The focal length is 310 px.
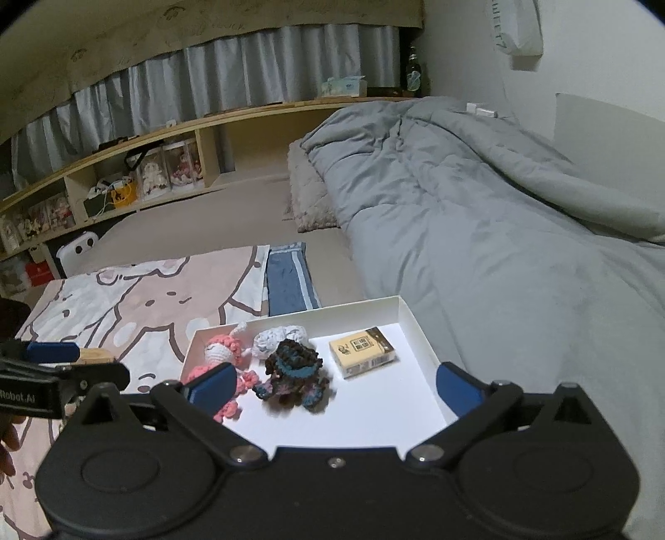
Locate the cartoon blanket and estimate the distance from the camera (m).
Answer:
(137,299), 0.574 m

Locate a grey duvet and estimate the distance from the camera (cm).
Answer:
(478,207), 48.9 cm

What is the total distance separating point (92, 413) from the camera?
0.199ft

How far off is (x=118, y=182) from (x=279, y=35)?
98.3 cm

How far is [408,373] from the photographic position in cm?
39.1

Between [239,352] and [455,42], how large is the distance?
1.332m

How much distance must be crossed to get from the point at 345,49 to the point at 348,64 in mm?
80

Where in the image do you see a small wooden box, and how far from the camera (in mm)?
[97,354], 399 mm

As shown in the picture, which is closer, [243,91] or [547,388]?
[547,388]

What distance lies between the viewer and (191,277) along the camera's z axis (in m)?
0.627

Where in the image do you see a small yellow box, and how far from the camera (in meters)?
(360, 352), 0.395 meters

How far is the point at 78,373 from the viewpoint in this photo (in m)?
0.135

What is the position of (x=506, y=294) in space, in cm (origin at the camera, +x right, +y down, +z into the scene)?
(18.8, 0.6, 31.4)

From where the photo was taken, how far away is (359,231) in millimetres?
613

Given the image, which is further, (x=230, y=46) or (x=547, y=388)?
(x=230, y=46)

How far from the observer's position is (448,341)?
36.2 cm

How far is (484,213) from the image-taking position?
1.534ft

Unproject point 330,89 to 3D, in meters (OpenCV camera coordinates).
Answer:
(-0.036, -0.822, 1.088)

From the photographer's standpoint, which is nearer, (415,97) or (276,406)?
(276,406)

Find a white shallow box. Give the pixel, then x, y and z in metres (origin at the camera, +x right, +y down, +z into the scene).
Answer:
(415, 329), at (0.102, 0.054, 0.405)

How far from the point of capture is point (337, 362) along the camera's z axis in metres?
0.402

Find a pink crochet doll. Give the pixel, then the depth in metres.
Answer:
(222, 352), 0.389 metres

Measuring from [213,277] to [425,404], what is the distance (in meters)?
0.486
